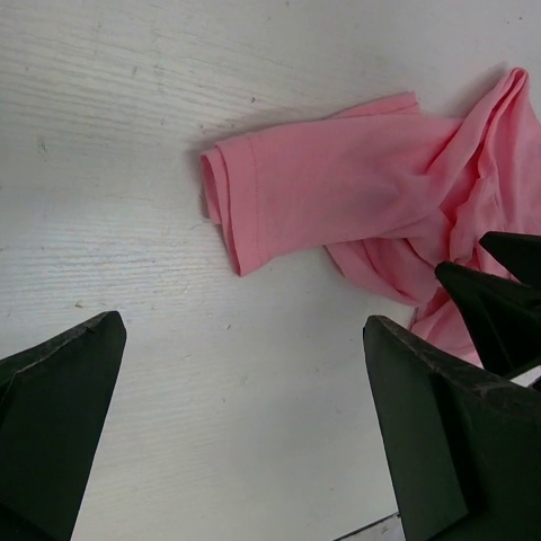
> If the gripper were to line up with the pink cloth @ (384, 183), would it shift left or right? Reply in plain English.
The lateral correction needed for the pink cloth is to the right.
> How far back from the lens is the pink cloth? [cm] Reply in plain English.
The pink cloth is at a depth of 28.3 cm.
